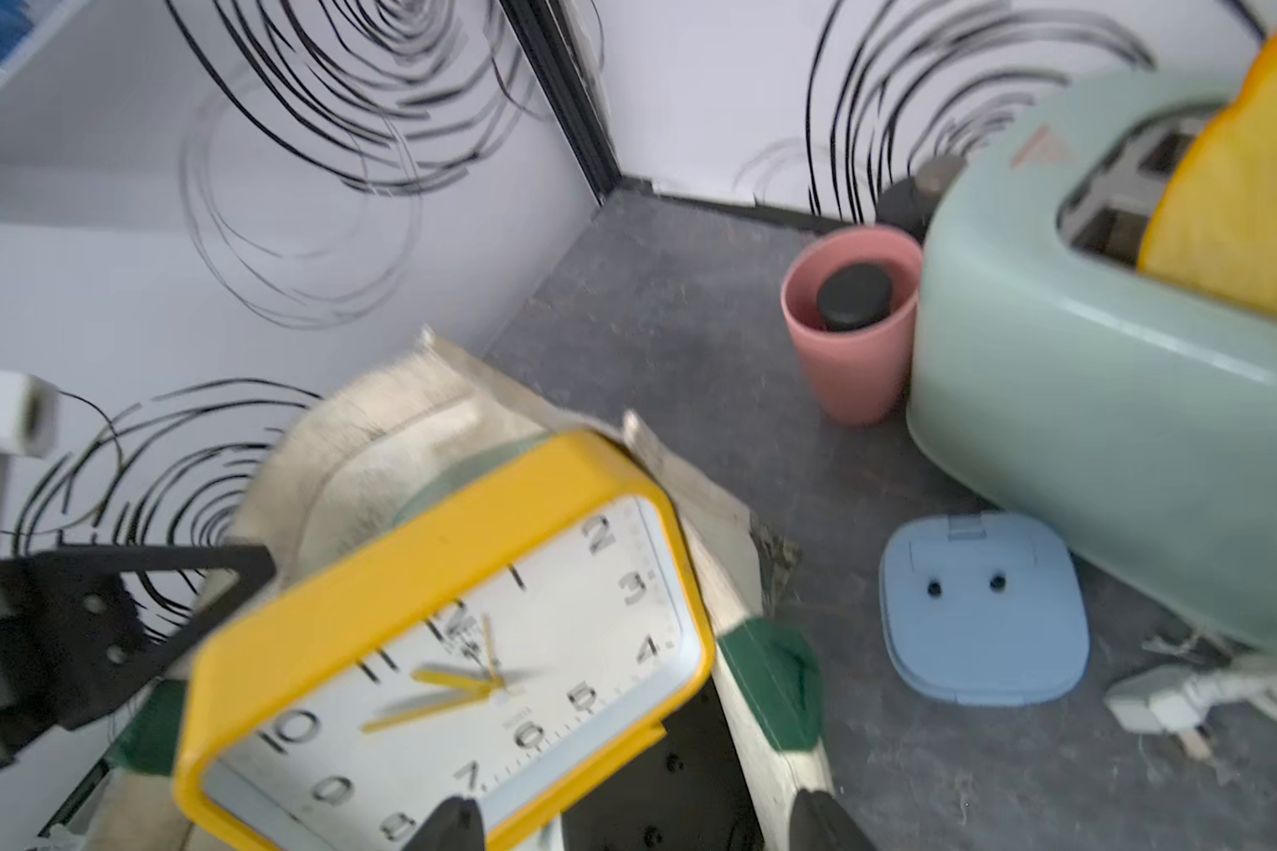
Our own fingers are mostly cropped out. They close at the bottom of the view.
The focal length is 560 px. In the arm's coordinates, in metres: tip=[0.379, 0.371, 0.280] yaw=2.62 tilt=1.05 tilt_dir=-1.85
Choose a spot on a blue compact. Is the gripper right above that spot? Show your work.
Blue compact: pixel (983, 608)
Going straight down, the gripper lands at: (826, 850)
Gap right in the picture ≈ 0.099 m
Gap up in the picture ≈ 0.098 m
Picture right, in the arm's axes = (cos(yaw), sin(yaw)) = (cos(2.62), sin(2.62)) = (-0.867, 0.498)
Picture up, in the arm's axes = (-sin(yaw), cos(yaw)) = (-0.498, -0.867)
Move = gap right × picture right + gap up × picture up = 0.099 × (-0.867, 0.498) + 0.098 × (-0.498, -0.867) = (-0.135, -0.036) m
Target = tip + move = (0.379, 0.371) + (-0.135, -0.036) = (0.244, 0.335) m
Length of the move = √((-0.135)² + (-0.036)²) = 0.140 m
Lined up (within 0.02 m)? 0.140 ≥ 0.02, so no
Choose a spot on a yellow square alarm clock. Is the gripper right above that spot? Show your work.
Yellow square alarm clock: pixel (447, 663)
Going straight down, the gripper lands at: (826, 850)
Gap right in the picture ≈ -0.069 m
Gap up in the picture ≈ 0.039 m
Picture right, in the arm's axes = (cos(yaw), sin(yaw)) = (cos(2.62), sin(2.62)) = (-0.867, 0.498)
Picture up, in the arm's axes = (-sin(yaw), cos(yaw)) = (-0.498, -0.867)
Move = gap right × picture right + gap up × picture up = -0.069 × (-0.867, 0.498) + 0.039 × (-0.498, -0.867) = (0.040, -0.068) m
Target = tip + move = (0.379, 0.371) + (0.040, -0.068) = (0.419, 0.303) m
Length of the move = √(0.040² + (-0.068)²) = 0.079 m
Lined up (within 0.02 m)? 0.079 ≥ 0.02, so no
